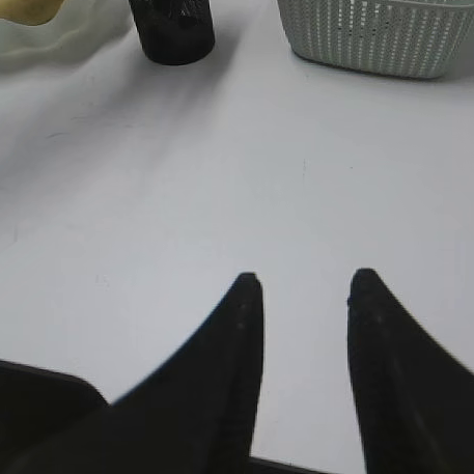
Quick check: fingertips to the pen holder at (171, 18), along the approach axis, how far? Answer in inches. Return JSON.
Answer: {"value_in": 16.2}
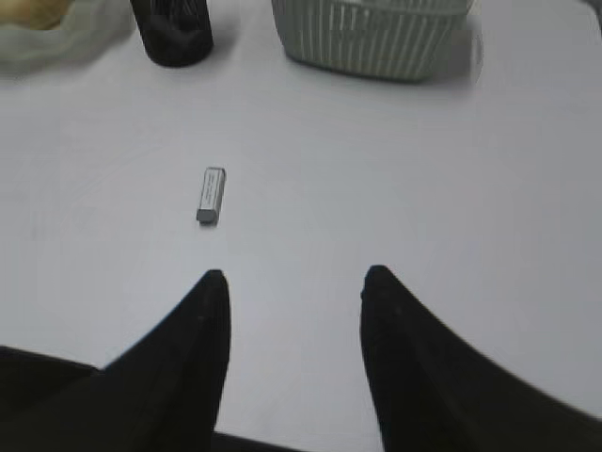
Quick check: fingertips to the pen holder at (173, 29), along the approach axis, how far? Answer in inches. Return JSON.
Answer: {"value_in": 15.8}
